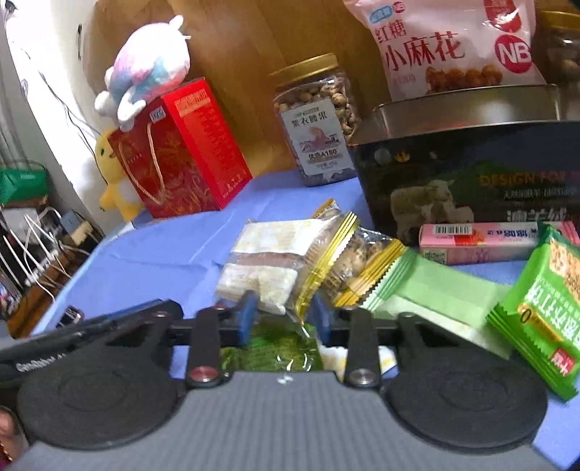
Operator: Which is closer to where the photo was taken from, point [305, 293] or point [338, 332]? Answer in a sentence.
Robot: Point [338, 332] is in front.
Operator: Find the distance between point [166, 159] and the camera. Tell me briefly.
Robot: 37.6 cm, roughly.
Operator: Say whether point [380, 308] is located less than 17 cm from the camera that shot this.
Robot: yes
